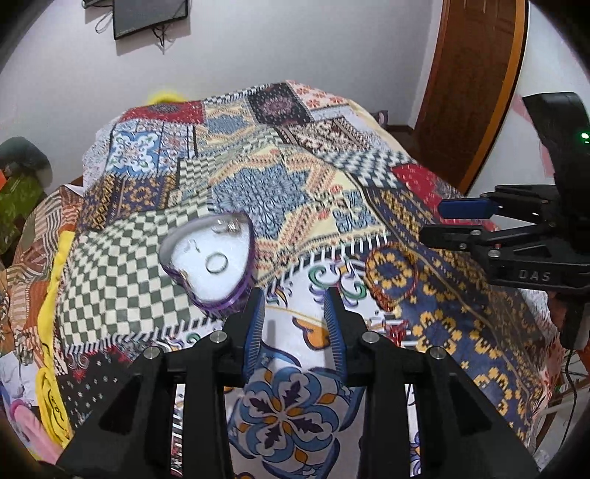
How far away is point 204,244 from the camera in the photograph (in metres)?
0.21

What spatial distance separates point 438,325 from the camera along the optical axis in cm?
14.4

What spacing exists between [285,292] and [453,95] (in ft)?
6.75

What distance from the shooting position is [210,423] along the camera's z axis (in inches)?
1.62

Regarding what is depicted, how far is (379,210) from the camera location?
24.9cm

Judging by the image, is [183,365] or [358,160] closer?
[183,365]

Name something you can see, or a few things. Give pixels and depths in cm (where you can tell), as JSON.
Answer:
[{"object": "thin hooked earring", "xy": [193, 247], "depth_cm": 21.4}, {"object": "bed", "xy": [279, 191], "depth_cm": 27.7}, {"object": "heart-shaped purple box", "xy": [210, 258], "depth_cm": 20.4}, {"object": "red beaded bracelet", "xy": [391, 276]}]

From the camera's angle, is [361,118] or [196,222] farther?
[361,118]

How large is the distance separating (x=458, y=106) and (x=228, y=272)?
203.3 cm

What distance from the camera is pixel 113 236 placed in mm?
233

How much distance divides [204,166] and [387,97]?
181.9 cm

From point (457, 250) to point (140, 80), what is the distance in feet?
4.71

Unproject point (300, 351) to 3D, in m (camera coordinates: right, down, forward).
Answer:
(0.003, 0.079, 0.143)

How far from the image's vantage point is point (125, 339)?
16.0cm

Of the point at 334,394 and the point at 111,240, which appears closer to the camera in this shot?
the point at 334,394

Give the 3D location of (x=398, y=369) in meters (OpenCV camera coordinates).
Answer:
(0.032, 0.041, 0.057)

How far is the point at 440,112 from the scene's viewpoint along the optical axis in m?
1.43

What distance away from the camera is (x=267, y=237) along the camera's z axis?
24.1cm
